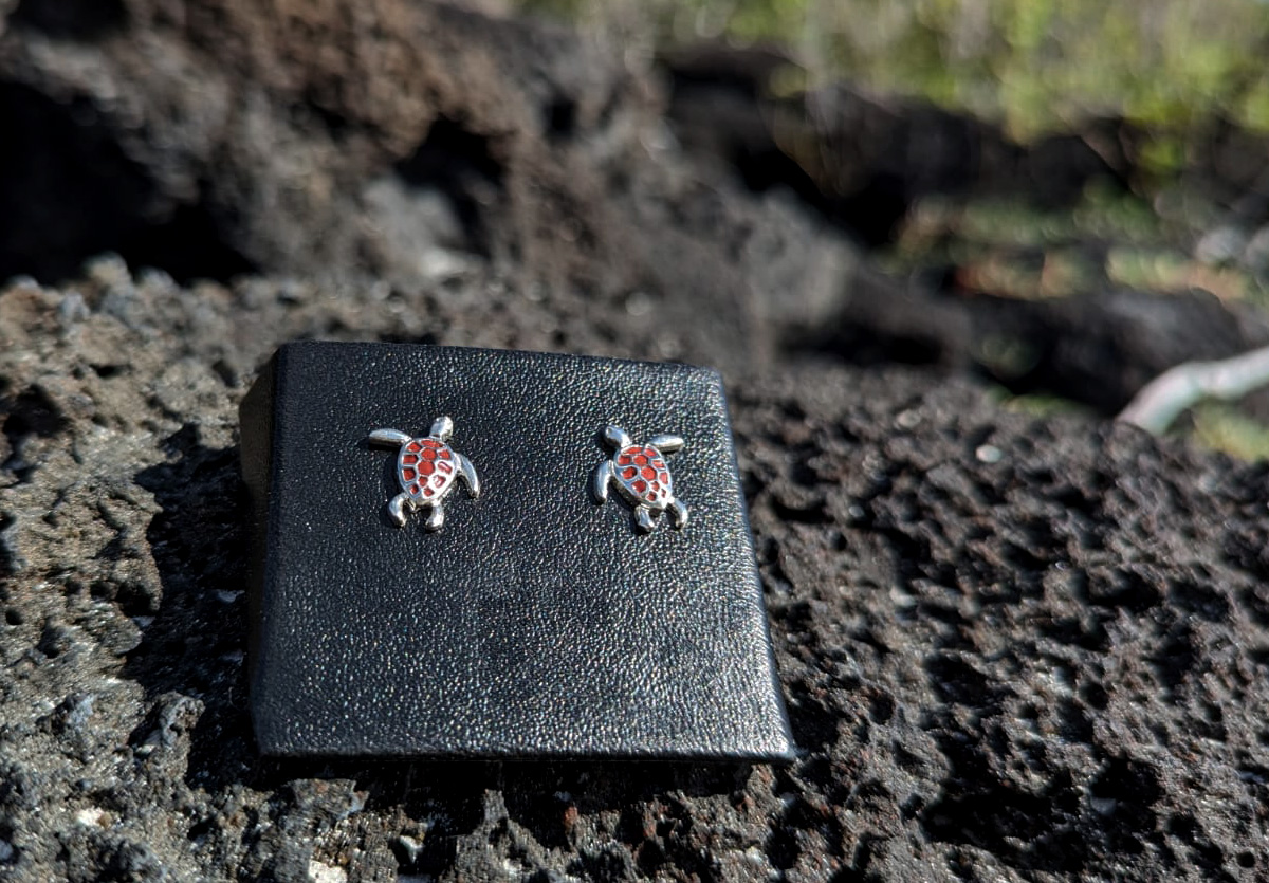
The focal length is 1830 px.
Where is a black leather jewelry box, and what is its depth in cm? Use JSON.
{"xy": [500, 567], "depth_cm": 17.5}
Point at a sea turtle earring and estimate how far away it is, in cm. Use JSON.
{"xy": [426, 472], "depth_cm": 17.5}
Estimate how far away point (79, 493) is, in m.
0.187
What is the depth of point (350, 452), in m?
0.177
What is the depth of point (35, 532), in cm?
18.1
